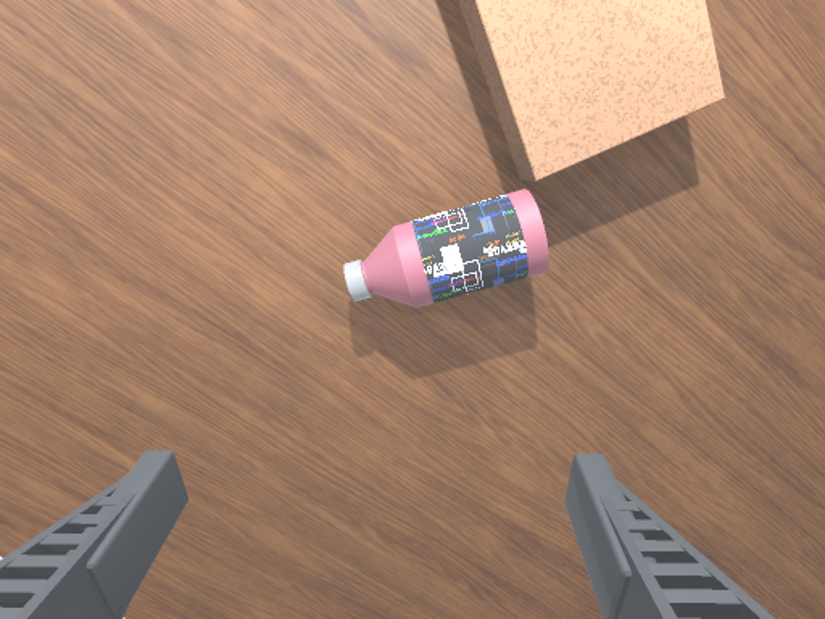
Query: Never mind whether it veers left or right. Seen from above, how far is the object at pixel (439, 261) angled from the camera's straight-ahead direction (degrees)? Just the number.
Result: 78
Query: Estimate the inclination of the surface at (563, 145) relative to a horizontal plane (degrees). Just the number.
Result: 0
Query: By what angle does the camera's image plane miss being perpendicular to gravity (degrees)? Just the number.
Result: 18
